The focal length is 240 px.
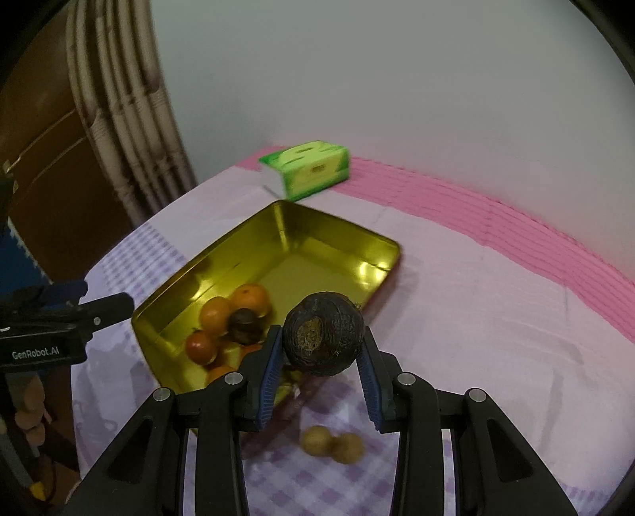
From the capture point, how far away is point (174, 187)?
3.350 ft

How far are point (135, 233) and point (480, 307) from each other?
23.23 inches

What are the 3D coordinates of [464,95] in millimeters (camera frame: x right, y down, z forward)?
(236, -281, 269)

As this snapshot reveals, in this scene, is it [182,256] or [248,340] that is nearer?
[248,340]

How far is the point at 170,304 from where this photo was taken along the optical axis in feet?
0.760

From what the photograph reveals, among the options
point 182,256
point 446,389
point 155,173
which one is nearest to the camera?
point 446,389

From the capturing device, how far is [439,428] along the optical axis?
5.2cm

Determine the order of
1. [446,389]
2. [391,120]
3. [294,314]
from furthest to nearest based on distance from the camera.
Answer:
[391,120]
[446,389]
[294,314]

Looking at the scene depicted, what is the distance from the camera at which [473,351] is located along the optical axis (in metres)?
0.186

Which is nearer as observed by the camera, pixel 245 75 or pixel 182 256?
pixel 182 256

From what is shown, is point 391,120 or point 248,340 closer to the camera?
point 248,340

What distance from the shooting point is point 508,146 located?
0.891 feet

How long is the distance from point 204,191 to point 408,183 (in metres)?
0.417

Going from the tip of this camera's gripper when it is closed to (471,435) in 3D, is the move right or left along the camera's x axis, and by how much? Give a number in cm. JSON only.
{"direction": "right", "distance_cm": 4.5}

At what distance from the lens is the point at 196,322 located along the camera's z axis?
24.0 cm

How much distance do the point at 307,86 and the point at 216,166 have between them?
0.610m

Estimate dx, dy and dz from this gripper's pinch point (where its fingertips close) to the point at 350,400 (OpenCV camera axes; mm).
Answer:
(24, 68, 45)

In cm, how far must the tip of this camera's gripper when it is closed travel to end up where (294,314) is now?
2.7

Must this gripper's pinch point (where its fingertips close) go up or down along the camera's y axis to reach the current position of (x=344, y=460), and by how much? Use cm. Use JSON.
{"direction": "down", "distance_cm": 9.6}

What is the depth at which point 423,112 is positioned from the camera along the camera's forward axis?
1.105 feet

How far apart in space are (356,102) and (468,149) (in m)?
0.233

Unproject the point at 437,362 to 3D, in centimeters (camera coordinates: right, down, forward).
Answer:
(10.4, 8.2, 18.6)

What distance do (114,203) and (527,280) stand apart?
1.393m

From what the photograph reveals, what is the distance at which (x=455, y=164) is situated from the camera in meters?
0.363

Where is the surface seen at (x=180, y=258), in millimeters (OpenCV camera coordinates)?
(-202, -16, 316)

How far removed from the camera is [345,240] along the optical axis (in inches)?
10.82

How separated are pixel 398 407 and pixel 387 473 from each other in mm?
125
